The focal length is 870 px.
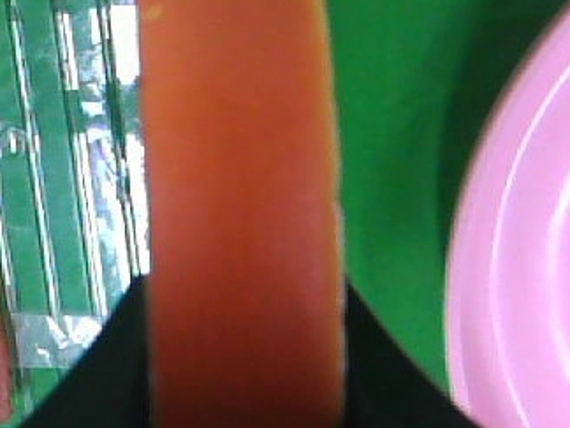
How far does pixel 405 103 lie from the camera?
21.2 cm

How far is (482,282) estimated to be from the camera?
20.8 cm

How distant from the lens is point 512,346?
0.218 m

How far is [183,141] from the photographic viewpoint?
0.254 ft

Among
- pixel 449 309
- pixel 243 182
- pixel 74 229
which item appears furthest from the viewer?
pixel 74 229

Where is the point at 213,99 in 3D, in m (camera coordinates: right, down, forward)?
(-0.006, -0.010, 0.077)

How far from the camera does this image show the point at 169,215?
7.8cm

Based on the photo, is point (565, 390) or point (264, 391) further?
point (565, 390)

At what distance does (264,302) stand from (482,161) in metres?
0.122

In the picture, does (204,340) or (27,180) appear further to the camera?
(27,180)

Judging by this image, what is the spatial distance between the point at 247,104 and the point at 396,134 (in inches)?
5.54

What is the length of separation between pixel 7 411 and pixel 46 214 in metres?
0.051

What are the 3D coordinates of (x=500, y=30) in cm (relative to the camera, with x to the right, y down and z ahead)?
(5.1, -4.4, 20.8)

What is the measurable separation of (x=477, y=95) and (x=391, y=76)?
0.021 metres

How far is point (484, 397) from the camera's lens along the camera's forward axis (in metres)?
0.212

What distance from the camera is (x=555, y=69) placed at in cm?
19.1

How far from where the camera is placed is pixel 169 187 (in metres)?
0.077

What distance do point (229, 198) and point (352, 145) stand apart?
14.0cm

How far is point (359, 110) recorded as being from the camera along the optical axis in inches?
8.37

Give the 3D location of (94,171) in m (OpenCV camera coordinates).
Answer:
(-0.048, -0.010, 0.216)

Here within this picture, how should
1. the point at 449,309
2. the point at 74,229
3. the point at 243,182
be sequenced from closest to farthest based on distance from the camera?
the point at 243,182, the point at 449,309, the point at 74,229

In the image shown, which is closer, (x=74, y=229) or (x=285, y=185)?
(x=285, y=185)

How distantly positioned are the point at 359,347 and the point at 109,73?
5.18 inches
